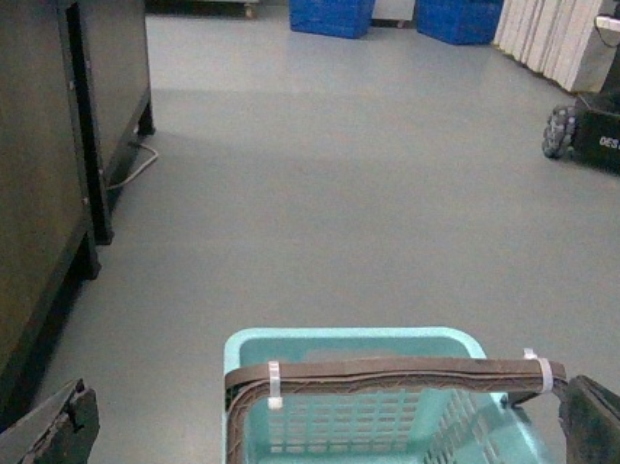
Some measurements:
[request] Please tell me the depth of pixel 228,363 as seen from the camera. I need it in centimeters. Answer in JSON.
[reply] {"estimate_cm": 61.6}
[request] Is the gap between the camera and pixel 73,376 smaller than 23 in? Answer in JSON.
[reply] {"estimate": false}
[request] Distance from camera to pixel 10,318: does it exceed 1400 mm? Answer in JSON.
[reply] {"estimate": false}
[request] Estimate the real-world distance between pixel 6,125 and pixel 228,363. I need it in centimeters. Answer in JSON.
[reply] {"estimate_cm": 40.5}
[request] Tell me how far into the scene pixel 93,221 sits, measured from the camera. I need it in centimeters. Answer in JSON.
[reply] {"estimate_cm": 116.4}
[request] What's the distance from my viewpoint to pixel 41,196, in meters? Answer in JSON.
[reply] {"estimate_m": 0.821}
